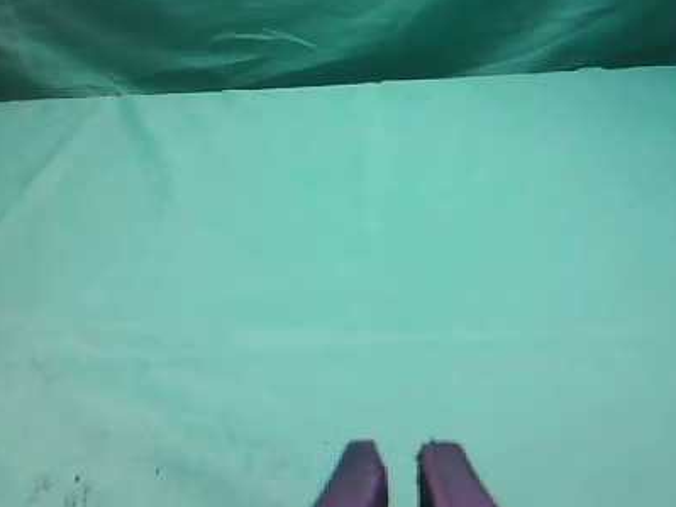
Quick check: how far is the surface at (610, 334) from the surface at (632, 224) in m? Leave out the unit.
0.102

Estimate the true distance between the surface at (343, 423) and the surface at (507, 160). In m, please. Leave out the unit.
0.252

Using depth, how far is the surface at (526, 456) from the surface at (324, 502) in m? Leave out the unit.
0.231

